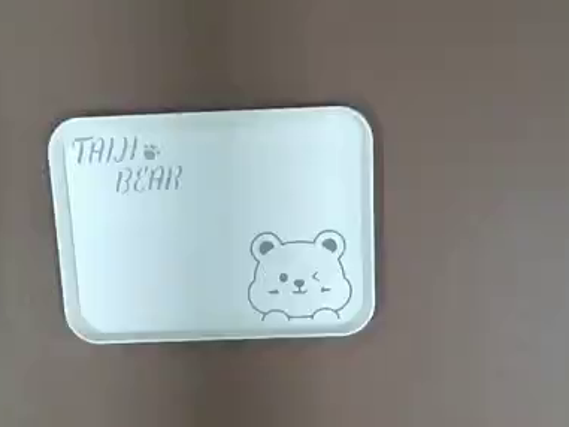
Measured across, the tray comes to 30.8 cm.
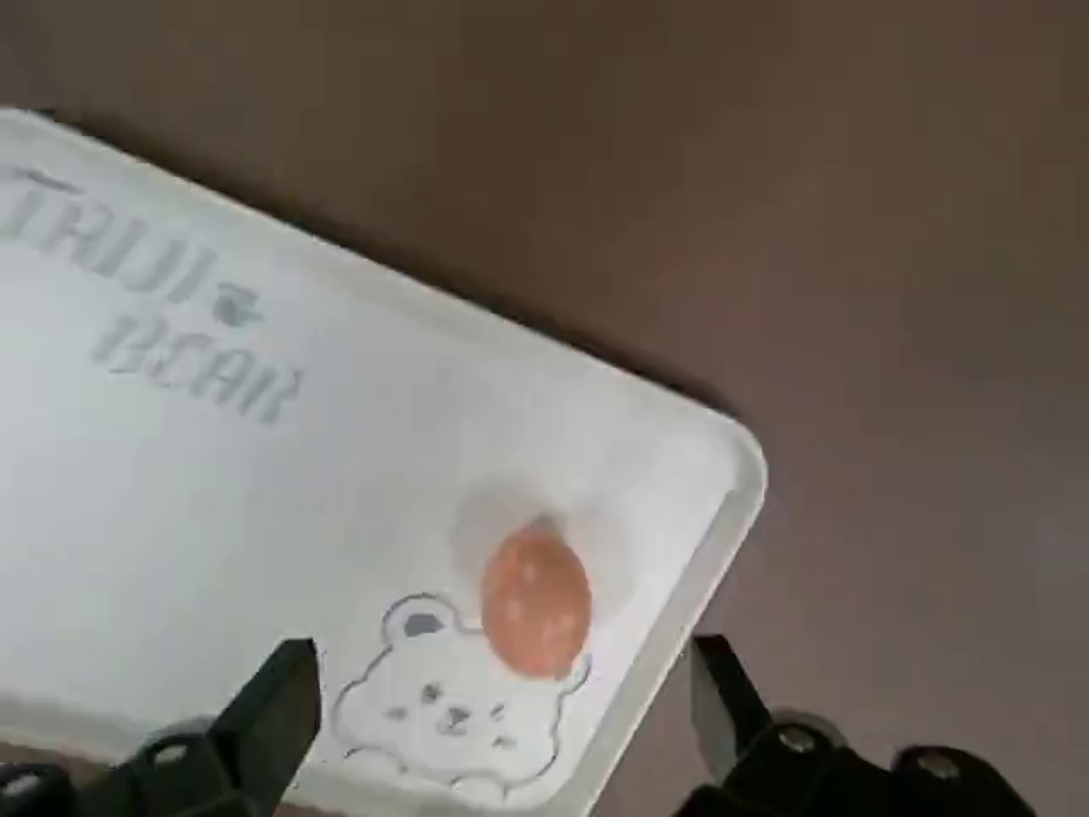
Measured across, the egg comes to 4.4 cm.
